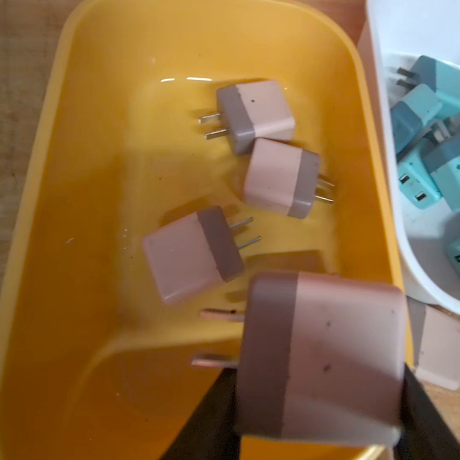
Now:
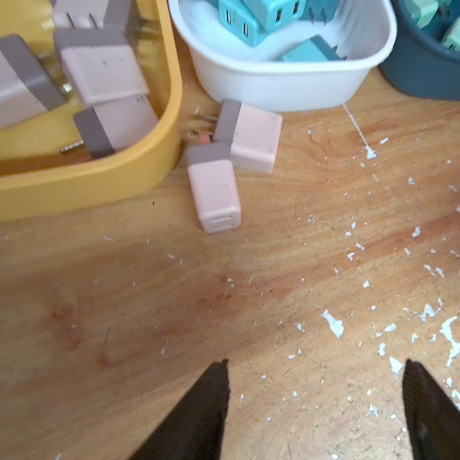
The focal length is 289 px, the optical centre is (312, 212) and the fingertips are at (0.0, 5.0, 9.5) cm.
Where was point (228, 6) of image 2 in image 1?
[411, 173]
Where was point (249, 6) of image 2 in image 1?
[440, 184]
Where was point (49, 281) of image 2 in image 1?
out of view
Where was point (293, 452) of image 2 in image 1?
out of view
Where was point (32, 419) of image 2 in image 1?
out of view
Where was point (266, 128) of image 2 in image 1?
[450, 345]
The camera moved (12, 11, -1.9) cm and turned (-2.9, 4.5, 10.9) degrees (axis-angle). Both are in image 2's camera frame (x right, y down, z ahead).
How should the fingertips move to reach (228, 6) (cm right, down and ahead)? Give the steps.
Match in image 1: (411, 173)
Lens distortion: small
Without the rotation = (411, 173) rotated by (2.9, -4.5, -10.9) degrees = (377, 143)
Shift in x = 377 - 228 = 149 px
Pixels from centre = 377 - 312 = 65 px
Depth = (focal length * move right - pixels from centre * move ahead) / shift = (289 * 12 - 65 * (-1.9)) / 149 = (3468 - (-123.5)) / 149 = 3591.5 / 149 = 24.1 cm
Right of the camera: about -7.0 cm
Down from the camera: about -16.1 cm
Offset = (right, down, depth) - fingertips = (-7.0, -16.1, 24.1) - (0.0, 5.0, 9.5) = (-7.0, -21.1, 14.6) cm
Between the fingers? no
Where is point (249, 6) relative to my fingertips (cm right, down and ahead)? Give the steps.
Match in image 1: (440, 184)
Lens distortion: small
Without the rotation = (440, 184) rotated by (2.9, -4.5, -10.9) degrees = (406, 149)
Shift in x = 406 - 249 = 157 px
Pixels from centre = 406 - 312 = 94 px
Depth = (focal length * move right - pixels from centre * move ahead) / shift = (289 * 12 - 94 * (-1.9)) / 157 = (3468 - (-178.6)) / 157 = 3646.6 / 157 = 23.2 cm
Right of the camera: about -5.0 cm
Down from the camera: about -15.5 cm
Offset = (right, down, depth) - fingertips = (-5.0, -15.5, 23.2) - (0.0, 5.0, 9.5) = (-5.0, -20.5, 13.7) cm
Between the fingers? no
